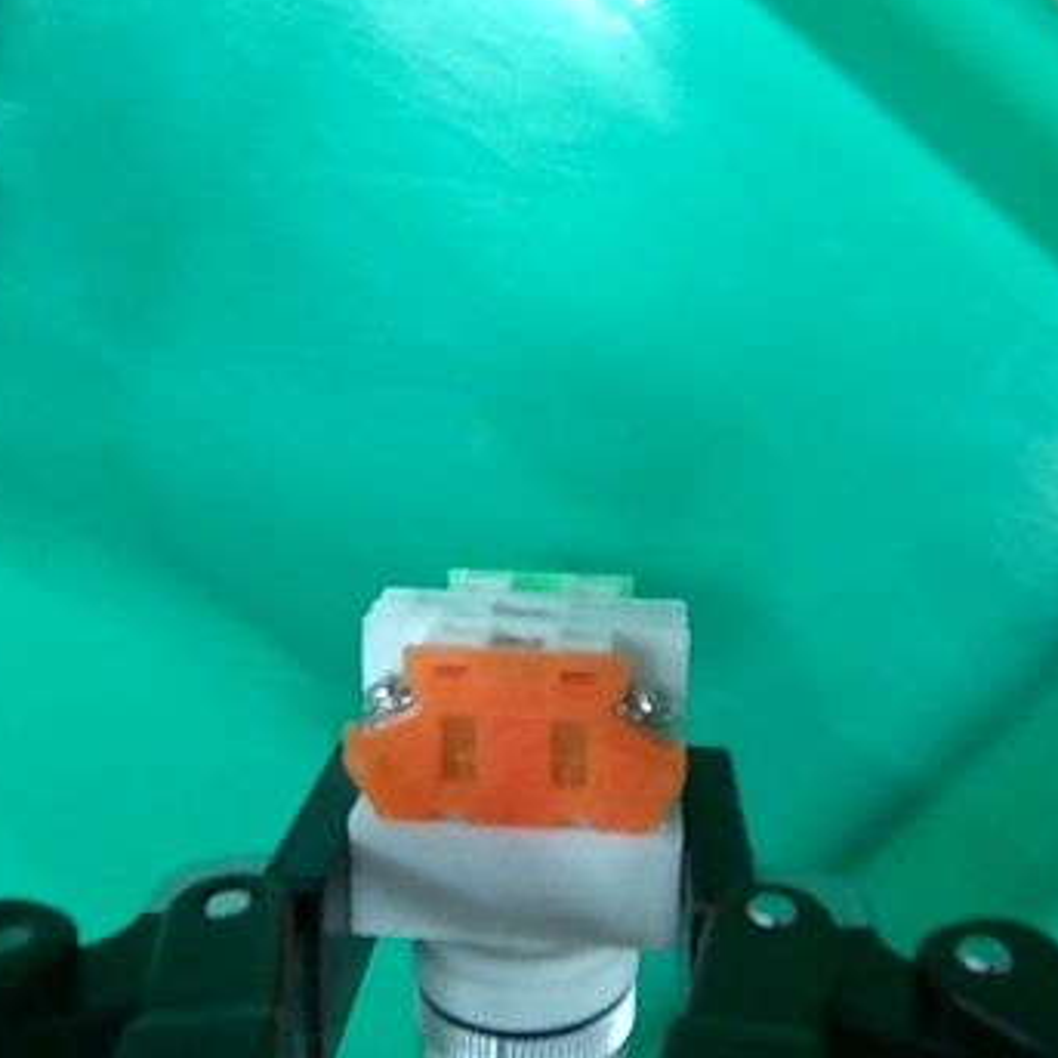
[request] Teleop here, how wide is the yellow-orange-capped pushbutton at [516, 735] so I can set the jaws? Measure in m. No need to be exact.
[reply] 0.02 meters
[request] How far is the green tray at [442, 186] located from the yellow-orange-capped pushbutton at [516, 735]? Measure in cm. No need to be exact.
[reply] 9 centimeters
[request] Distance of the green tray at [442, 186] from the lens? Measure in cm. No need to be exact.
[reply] 18 centimeters
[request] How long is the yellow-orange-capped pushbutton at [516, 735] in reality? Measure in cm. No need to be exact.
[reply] 4 centimeters
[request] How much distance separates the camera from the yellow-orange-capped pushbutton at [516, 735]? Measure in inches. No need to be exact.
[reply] 5 inches
